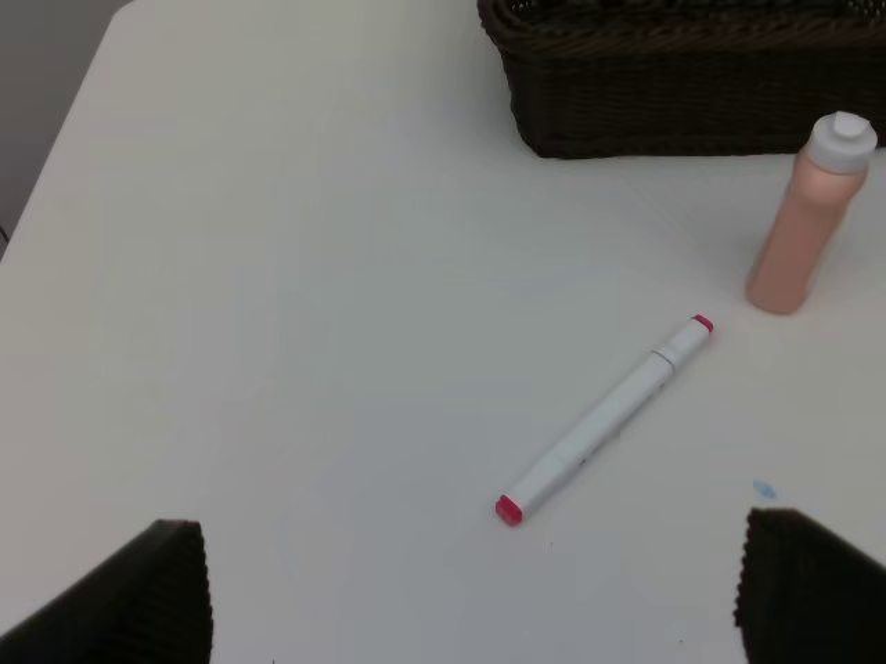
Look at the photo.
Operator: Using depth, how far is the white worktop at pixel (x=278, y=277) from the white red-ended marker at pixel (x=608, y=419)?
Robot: Estimated: 7.8 inches.
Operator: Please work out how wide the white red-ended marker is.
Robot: Around 0.6 inches across.
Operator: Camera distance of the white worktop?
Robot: Maybe 18.2 inches.
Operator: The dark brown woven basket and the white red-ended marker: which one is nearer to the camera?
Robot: The white red-ended marker, it seems.
